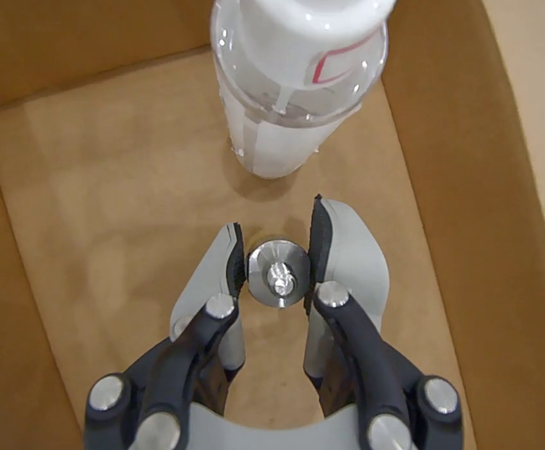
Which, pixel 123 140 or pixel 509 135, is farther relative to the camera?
pixel 123 140

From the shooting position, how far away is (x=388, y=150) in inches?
6.48

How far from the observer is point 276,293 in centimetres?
11.5

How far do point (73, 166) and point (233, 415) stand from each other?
15.2 cm

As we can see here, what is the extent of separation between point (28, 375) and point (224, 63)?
158 millimetres

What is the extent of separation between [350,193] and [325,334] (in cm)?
9.5

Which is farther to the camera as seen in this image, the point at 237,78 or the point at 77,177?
the point at 77,177

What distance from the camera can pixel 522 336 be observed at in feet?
0.40

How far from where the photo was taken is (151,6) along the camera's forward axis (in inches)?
4.79

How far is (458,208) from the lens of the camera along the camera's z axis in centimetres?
13.7

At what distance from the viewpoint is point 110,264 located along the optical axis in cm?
15.7

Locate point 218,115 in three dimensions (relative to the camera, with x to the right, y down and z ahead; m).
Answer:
(-0.029, -0.056, 0.159)

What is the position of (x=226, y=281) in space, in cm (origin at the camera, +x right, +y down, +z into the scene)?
(-1.5, 1.8, 9.9)

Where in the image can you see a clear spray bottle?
(305, 57)

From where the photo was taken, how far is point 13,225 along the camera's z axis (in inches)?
6.04

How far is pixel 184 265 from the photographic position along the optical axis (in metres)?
0.16

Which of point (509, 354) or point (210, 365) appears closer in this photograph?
point (210, 365)

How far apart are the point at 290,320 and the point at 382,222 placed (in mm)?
73
